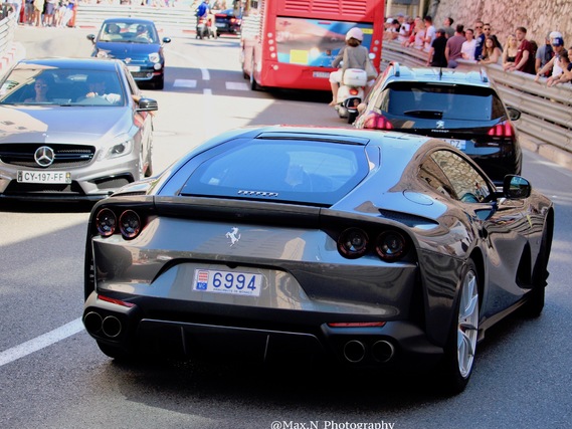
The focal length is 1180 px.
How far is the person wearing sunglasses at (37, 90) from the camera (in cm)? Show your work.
Edge pixels: (36, 80), (36, 104)
Physical span ≈ 26.4 cm
Span in pixels = 104 - 80 = 24 px
Depth = focal length × physical span / span in pixels = 1180 × 26.4 / 24 = 1298.0 cm
